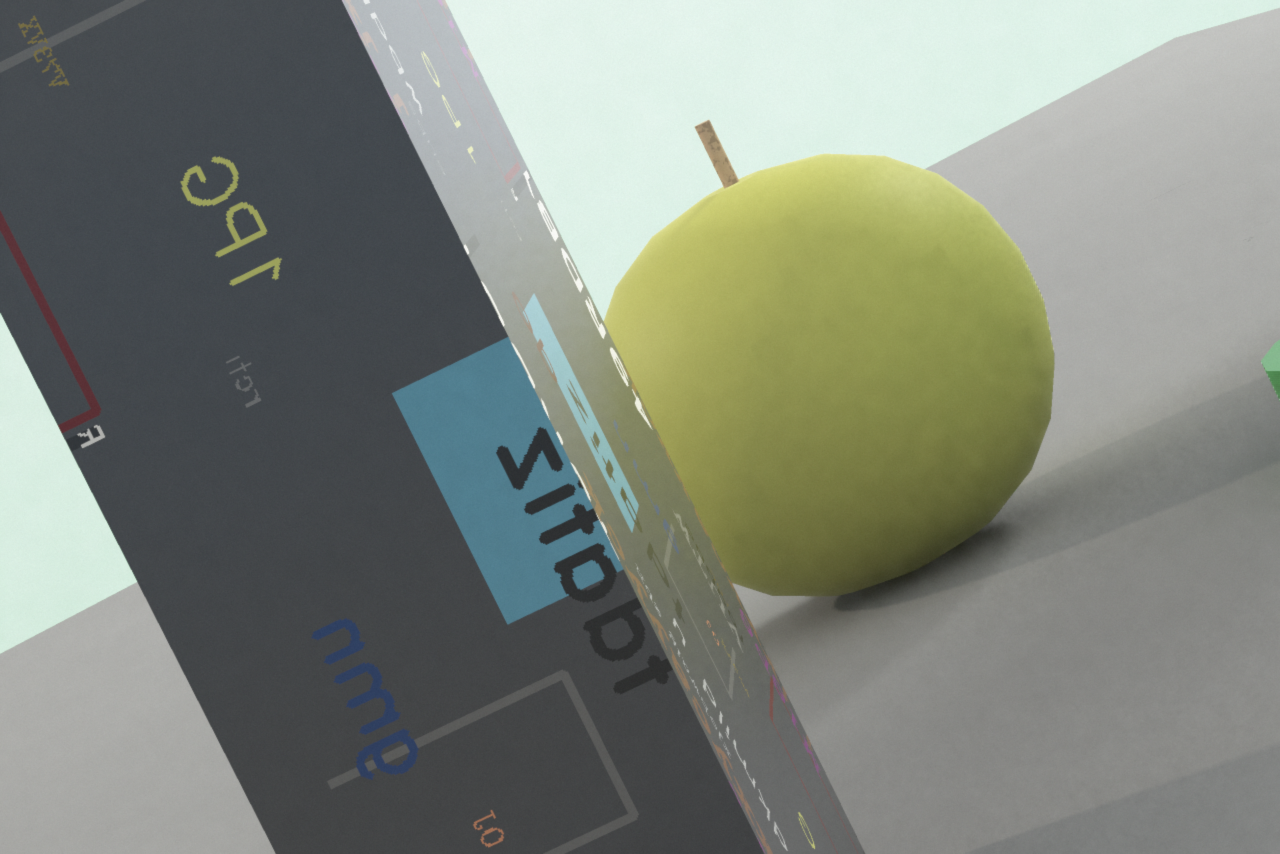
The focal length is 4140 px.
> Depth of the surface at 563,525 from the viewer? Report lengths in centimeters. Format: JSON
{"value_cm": 35.6}
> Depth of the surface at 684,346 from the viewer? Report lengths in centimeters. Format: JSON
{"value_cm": 59.1}
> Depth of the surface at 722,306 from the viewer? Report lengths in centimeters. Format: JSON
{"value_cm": 58.9}
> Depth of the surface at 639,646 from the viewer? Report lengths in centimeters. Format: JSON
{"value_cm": 35.7}
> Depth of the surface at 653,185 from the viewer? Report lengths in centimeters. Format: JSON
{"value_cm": 340.6}
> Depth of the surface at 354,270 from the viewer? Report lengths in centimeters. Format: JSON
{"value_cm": 35.4}
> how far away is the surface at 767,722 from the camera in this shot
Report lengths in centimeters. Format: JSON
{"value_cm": 41.2}
